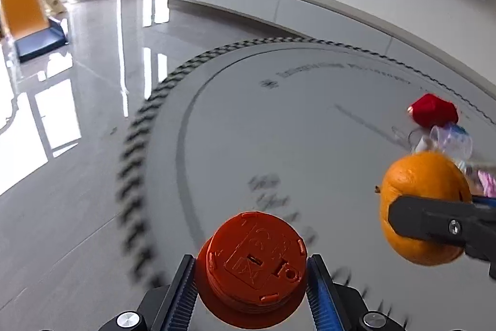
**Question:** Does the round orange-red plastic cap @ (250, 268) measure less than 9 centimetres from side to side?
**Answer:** yes

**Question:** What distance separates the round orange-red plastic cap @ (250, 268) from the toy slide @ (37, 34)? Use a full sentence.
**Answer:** Taking depth into account, the round orange-red plastic cap @ (250, 268) and the toy slide @ (37, 34) are 226.6 centimetres apart.

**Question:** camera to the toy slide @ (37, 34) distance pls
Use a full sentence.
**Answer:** The camera sees the toy slide @ (37, 34) at a depth of 137.8 centimetres.

